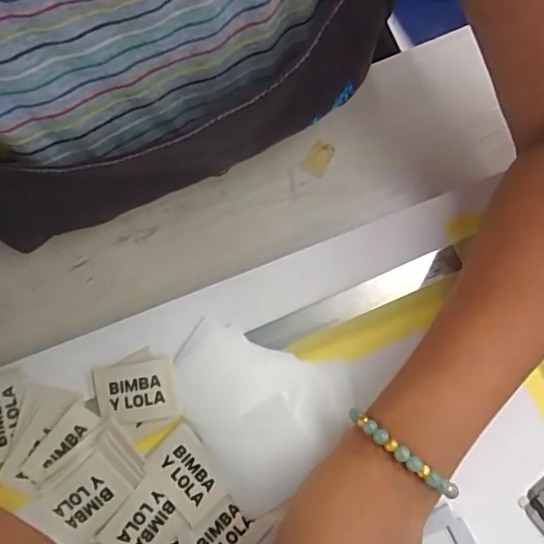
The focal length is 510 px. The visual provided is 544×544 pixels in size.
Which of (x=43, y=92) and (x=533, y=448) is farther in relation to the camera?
(x=533, y=448)

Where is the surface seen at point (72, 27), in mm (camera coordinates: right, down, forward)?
(-85, -105, 218)

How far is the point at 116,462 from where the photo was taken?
0.961 ft

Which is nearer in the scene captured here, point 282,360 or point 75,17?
point 75,17

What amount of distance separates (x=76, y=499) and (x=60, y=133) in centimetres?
20.0

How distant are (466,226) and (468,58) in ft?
0.46

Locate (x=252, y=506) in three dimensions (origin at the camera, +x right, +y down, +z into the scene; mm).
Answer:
(-11, 136, 295)

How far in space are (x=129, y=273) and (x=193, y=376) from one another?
0.09 meters

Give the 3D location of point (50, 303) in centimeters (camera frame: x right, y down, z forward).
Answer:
(-14.7, 2.1, 33.9)

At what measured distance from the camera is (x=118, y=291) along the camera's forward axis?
13.42 inches

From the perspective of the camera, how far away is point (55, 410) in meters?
0.30

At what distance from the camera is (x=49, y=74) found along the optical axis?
0.746 feet

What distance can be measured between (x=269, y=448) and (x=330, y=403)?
0.04 meters

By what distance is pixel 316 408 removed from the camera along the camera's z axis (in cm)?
30.4

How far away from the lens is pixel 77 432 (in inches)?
11.74

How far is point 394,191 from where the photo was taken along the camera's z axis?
1.167ft

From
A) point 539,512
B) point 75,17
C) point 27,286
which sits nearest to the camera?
point 75,17

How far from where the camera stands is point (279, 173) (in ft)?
1.18

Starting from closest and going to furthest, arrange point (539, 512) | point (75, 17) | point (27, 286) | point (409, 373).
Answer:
point (75, 17) → point (409, 373) → point (539, 512) → point (27, 286)

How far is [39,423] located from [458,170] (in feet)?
1.04

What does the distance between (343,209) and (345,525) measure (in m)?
0.20

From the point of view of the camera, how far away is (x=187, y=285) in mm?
338
